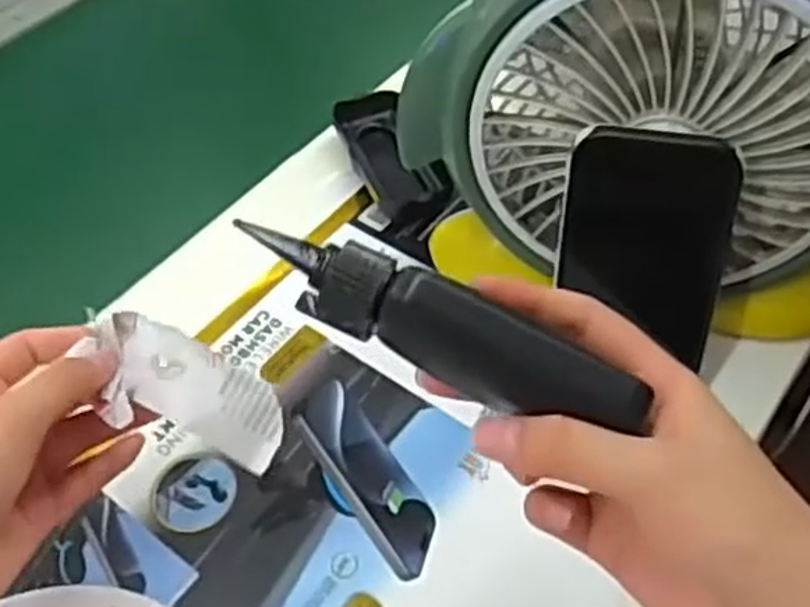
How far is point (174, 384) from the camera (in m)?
0.39
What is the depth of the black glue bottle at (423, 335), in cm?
30.4
